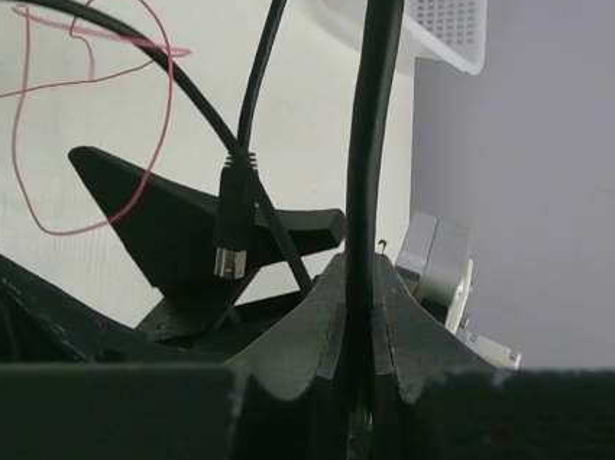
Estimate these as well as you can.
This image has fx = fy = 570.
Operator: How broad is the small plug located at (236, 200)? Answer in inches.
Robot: 0.6 inches.
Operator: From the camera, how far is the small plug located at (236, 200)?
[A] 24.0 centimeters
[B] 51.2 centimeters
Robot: A
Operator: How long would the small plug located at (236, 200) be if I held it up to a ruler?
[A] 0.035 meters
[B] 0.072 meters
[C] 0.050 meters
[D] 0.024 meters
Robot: C
